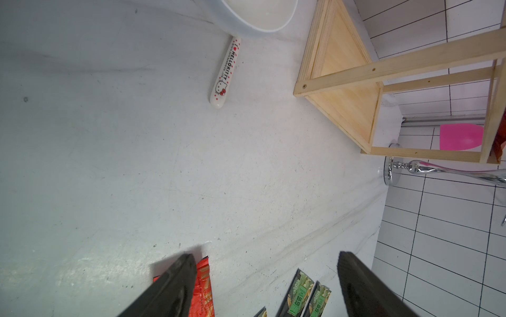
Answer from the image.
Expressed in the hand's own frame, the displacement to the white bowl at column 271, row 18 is 0.4 inches right, 5.0 inches up and 6.5 inches forward.
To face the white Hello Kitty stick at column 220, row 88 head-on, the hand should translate 1.8 inches left and 2.5 inches up.
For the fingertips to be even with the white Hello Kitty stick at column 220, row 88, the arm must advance 5.8 inches.
